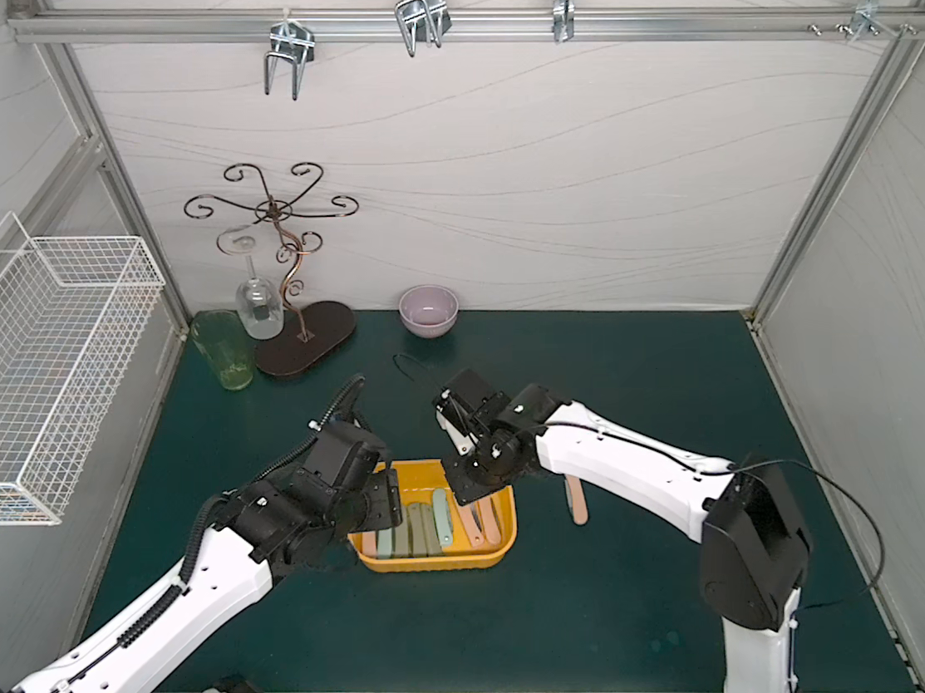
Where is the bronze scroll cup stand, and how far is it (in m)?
(308, 340), 1.179 m
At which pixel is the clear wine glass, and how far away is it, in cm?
(267, 320), 94.3 cm
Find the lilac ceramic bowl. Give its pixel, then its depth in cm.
(426, 312), 120.8 cm
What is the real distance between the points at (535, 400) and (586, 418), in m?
0.062
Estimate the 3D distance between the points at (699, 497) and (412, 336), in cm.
74.6
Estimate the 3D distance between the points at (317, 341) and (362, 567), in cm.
47.0
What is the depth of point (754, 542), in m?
0.491
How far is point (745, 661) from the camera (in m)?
0.595
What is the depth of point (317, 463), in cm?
58.7
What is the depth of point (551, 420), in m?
0.616
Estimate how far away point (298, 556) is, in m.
0.530
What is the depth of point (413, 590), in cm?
89.4
